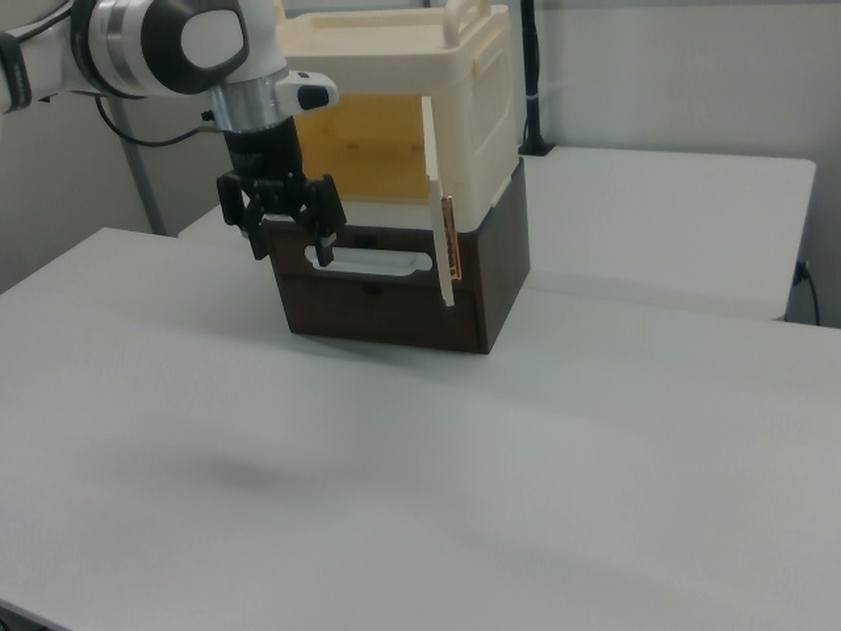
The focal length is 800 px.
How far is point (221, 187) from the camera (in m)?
0.902
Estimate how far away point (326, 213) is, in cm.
85.3
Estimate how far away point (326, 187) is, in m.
0.851
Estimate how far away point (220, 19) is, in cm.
70.9
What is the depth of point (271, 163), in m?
0.831
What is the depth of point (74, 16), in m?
0.724
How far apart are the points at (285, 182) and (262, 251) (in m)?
0.118
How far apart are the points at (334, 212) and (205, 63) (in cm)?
22.1
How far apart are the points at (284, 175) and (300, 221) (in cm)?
5.2
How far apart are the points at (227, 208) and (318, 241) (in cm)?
12.0
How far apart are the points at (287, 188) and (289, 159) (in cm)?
3.4
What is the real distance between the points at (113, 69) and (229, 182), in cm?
20.6
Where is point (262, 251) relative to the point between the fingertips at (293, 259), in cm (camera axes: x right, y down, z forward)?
-4.0, -1.0, 1.5
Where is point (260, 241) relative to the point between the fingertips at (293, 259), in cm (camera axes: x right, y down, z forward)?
-4.0, -2.2, 1.1
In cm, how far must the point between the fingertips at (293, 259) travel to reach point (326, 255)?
5.5
